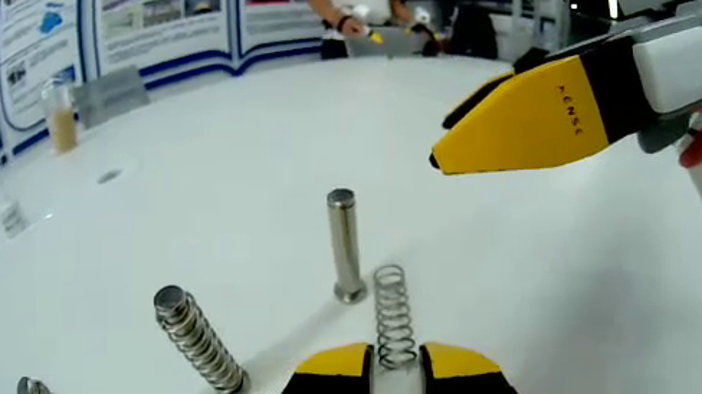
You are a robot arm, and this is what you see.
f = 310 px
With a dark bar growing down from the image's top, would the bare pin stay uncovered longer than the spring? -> no
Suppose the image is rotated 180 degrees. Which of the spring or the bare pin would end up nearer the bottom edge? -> the bare pin
